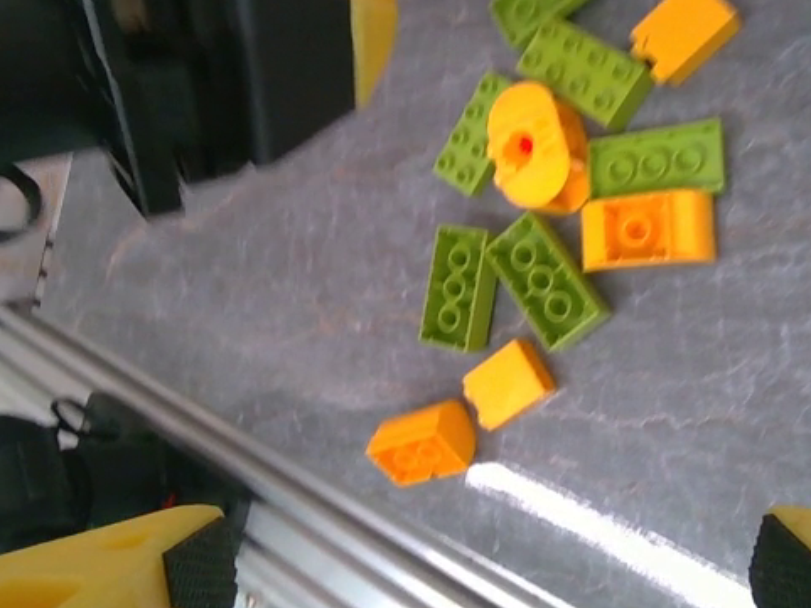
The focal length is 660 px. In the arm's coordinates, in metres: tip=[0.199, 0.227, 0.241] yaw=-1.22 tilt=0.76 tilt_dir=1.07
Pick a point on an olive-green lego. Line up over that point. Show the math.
Olive-green lego: at (678, 157)
Going straight down, the gripper lands at: (768, 407)
Error right in the picture ~ -0.033 m
Error up in the picture ~ 0.114 m
Picture right, in the arm's axes = (cos(yaw), sin(yaw)) = (cos(-1.22), sin(-1.22)) = (0.344, -0.939)
Picture up, in the arm's axes = (-sin(yaw), cos(yaw)) = (0.939, 0.344)
Move = error right * picture right + error up * picture up = -0.033 * (0.344, -0.939) + 0.114 * (0.939, 0.344) = (0.096, 0.070) m
Goal = tip + move = (0.199, 0.227) + (0.096, 0.070) = (0.295, 0.297) m
Length of the move = sqrt(0.096**2 + 0.070**2) = 0.119 m
Already lined up (within 0.02 m)? 0.119 >= 0.02, so no
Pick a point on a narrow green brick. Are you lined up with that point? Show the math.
Narrow green brick: at (601, 78)
Going straight down, the gripper lands at: (768, 407)
Error right in the picture ~ -0.066 m
Error up in the picture ~ 0.156 m
Picture right, in the arm's axes = (cos(yaw), sin(yaw)) = (cos(-1.22), sin(-1.22)) = (0.344, -0.939)
Picture up, in the arm's axes = (-sin(yaw), cos(yaw)) = (0.939, 0.344)
Move = error right * picture right + error up * picture up = -0.066 * (0.344, -0.939) + 0.156 * (0.939, 0.344) = (0.124, 0.116) m
Goal = tip + move = (0.199, 0.227) + (0.124, 0.116) = (0.323, 0.343) m
Length of the move = sqrt(0.124**2 + 0.116**2) = 0.170 m
Lined up (within 0.02 m)? 0.170 >= 0.02, so no
